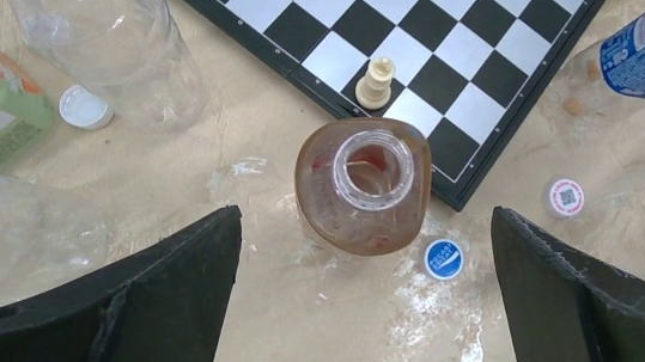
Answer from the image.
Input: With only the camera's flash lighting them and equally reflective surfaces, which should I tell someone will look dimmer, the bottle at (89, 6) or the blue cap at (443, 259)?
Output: The blue cap
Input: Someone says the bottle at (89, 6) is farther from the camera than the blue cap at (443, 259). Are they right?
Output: No
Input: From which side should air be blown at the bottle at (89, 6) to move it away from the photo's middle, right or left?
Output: Right
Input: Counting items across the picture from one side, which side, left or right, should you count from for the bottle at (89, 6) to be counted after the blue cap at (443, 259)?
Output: Right
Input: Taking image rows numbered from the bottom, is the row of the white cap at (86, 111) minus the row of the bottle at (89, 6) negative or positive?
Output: Negative
